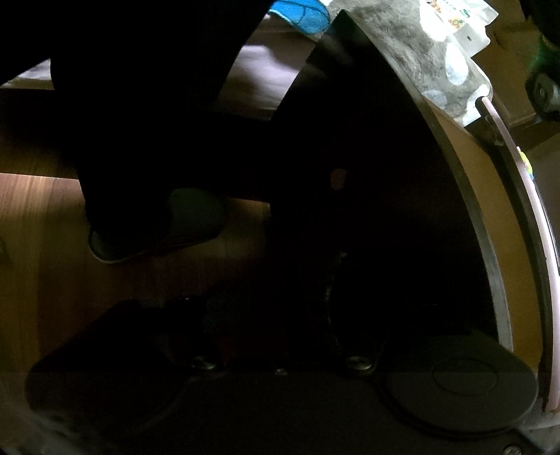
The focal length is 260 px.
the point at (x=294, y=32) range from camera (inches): 9.2
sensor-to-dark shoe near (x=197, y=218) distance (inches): 16.8
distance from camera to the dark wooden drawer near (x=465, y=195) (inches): 3.7
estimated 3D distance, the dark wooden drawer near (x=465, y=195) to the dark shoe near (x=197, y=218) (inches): 15.9
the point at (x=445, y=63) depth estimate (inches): 11.4
